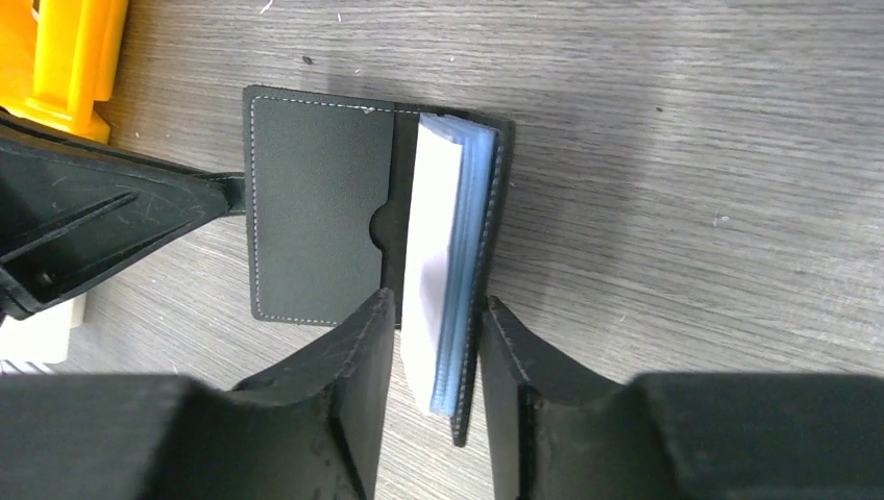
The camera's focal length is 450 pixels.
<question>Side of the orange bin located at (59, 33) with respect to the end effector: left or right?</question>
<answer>left</answer>
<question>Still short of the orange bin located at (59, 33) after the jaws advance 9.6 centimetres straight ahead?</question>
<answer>Yes.</answer>
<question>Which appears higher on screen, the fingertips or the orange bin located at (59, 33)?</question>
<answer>The orange bin located at (59, 33).</answer>
